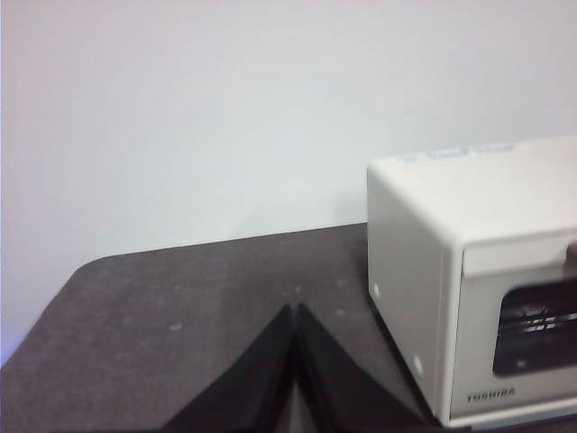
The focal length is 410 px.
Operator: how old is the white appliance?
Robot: Can't tell its age from the photo.
Operator: Measure the oven @ column 478, row 271 to pixel column 27, row 27, straight line. I need it in metres. A rough figure will do. Tell me briefly.
Robot: Just about 0.69 m.
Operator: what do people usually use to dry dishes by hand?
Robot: a dish towel
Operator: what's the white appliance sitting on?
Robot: It's sitting on a dark, flat surface.
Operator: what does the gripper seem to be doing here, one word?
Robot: Approaching
